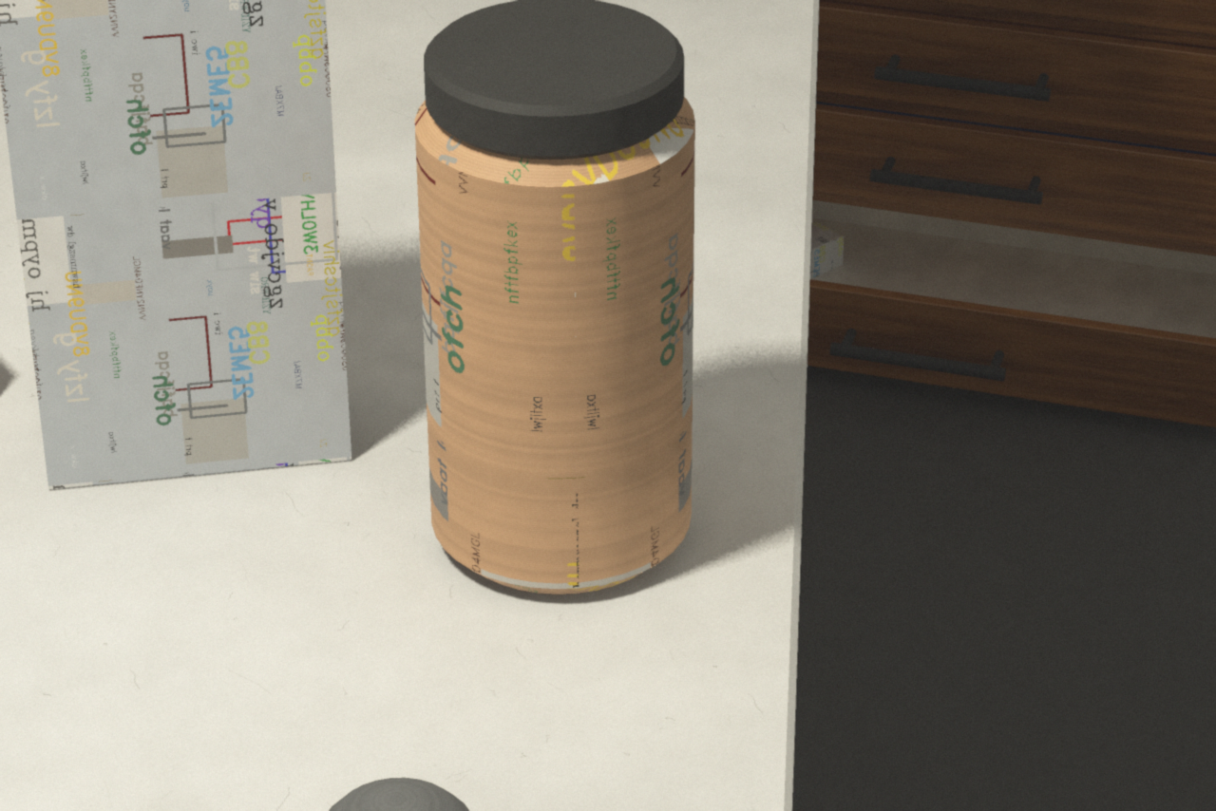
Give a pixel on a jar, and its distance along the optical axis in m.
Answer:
(558, 292), 0.810 m

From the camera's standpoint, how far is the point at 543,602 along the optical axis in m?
0.864

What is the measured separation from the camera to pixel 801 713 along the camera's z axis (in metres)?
2.304

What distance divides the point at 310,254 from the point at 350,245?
0.145 metres

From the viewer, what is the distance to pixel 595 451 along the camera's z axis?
837 mm

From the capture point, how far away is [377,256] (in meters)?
1.024

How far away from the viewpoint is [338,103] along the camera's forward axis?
1.115 m

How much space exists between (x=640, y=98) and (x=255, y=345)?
0.160 meters

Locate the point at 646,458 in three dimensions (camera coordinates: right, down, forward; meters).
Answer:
(0.010, 0.014, 0.847)

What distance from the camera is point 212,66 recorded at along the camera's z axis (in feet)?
2.789

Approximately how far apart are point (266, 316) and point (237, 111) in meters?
0.064

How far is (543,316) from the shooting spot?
814 mm

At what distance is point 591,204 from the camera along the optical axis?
798 millimetres

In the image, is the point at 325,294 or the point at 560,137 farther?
the point at 325,294

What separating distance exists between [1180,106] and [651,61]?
72.85 inches

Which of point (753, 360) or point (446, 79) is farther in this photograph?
point (753, 360)

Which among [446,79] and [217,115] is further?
[217,115]

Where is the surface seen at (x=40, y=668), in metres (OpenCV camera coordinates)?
(-0.148, 0.069, 0.840)
